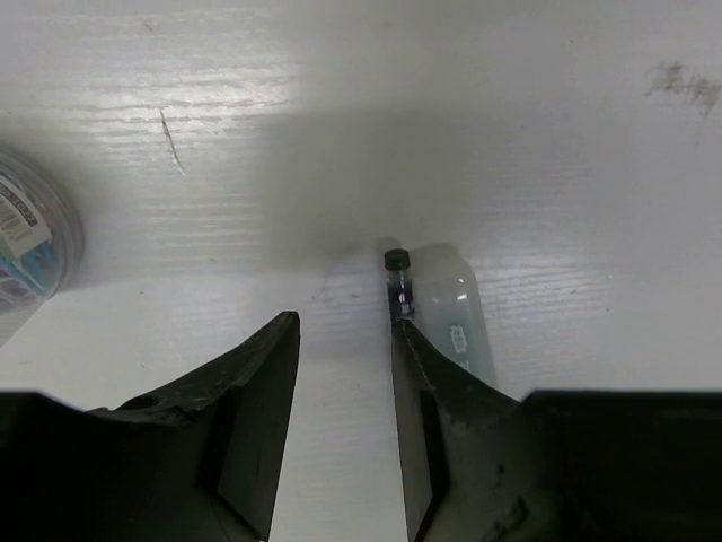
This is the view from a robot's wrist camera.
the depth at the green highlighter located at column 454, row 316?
17.9 cm
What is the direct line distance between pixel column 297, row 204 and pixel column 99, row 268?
7.8 cm
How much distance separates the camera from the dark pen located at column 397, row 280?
16.6 cm
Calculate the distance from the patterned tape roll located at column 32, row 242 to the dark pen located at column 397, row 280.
11.8 cm
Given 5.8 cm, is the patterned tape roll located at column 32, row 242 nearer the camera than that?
no
